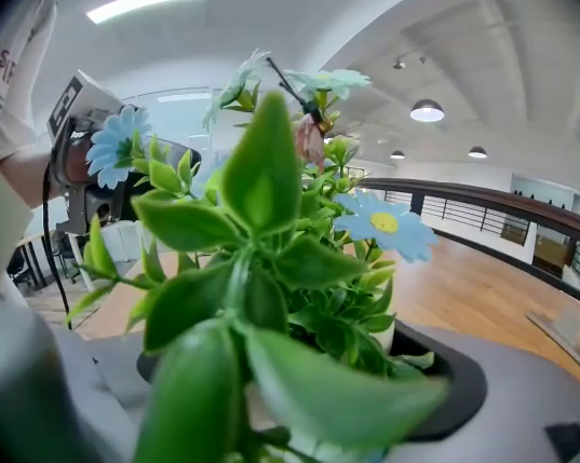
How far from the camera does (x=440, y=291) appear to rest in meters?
0.21

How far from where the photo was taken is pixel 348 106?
3.99 metres

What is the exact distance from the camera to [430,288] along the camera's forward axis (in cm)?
22.7

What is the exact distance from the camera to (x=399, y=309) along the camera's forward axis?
0.628ft

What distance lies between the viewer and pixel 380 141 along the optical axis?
15.732ft

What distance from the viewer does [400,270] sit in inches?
11.67

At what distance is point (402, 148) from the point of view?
4.80 m

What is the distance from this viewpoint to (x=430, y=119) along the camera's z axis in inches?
68.45

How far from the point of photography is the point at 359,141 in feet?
15.10
